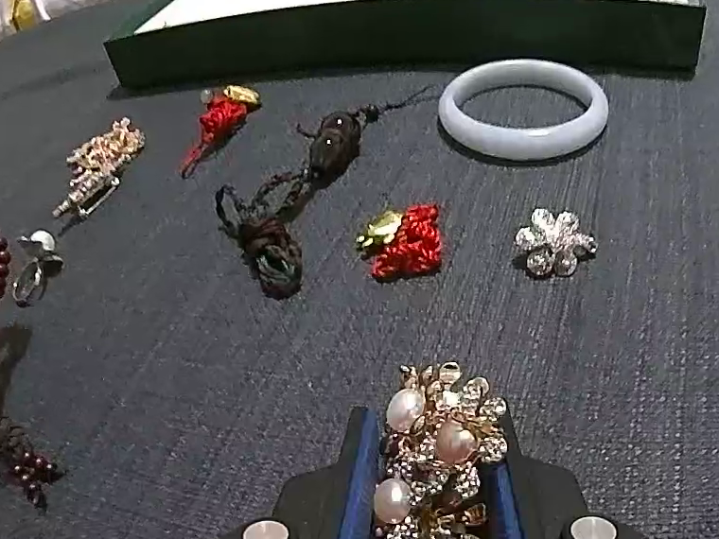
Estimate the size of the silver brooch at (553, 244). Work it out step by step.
Actual span ≈ 2.0 cm
Endpoints: (530, 219), (575, 269)
Apparent span = sqrt((575 - 530)^2 + (269 - 219)^2) = 67 px
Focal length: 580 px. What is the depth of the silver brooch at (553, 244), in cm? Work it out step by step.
Distance from the camera = focal length * actual span / apparent span = 580 * 2.0 / 67 = 17.3 cm
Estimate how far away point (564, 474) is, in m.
0.10
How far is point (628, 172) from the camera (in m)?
0.20
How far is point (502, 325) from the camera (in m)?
0.16
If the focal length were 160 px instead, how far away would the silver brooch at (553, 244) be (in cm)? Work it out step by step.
Distance from the camera = focal length * actual span / apparent span = 160 * 2.0 / 67 = 4.8 cm
